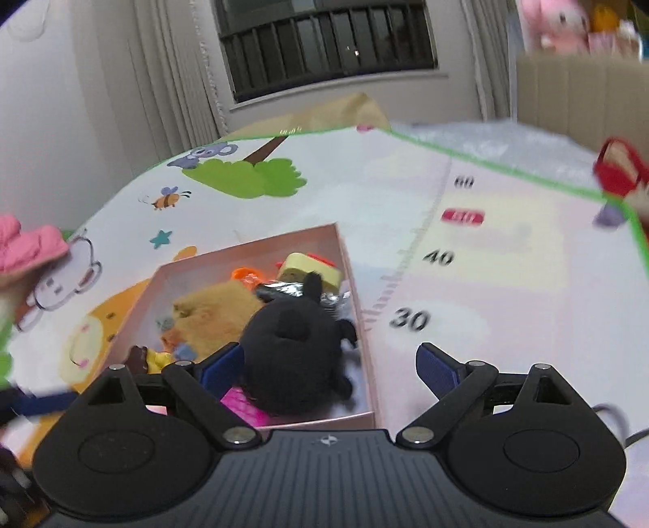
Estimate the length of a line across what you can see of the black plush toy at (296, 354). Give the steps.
Physical size ≈ 6.7 cm
Endpoints: (264, 306), (328, 401)
Size in pixels = √((328 - 264)² + (401 - 306)²) = 115 px
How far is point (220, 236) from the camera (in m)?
0.46
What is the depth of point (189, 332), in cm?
19.0
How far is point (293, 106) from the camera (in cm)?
174.3
